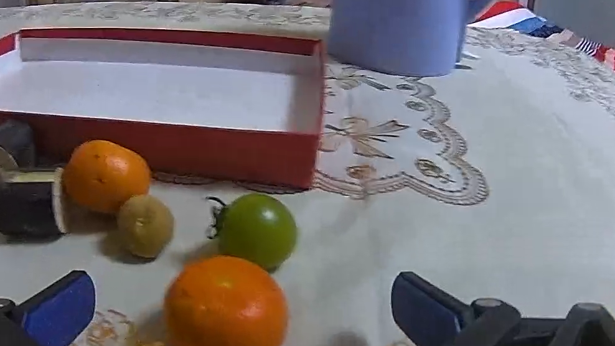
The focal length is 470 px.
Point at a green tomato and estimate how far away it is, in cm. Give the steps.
Pixel: (255, 229)
Edge pixels: (216, 237), (296, 227)
Span in the image = √((296 − 216)² + (237 − 227)²) = 81 px
Real span ≈ 3.4 cm
Distance from the camera = focal length × real span / span in the image = 470 × 3.4 / 81 = 19.7 cm
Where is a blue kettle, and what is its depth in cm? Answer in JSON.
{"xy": [404, 7], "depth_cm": 42.2}
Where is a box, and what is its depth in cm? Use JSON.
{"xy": [231, 106], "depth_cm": 34.7}
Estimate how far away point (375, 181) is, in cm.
26.2
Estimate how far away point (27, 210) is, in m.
0.198
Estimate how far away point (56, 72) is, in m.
0.413
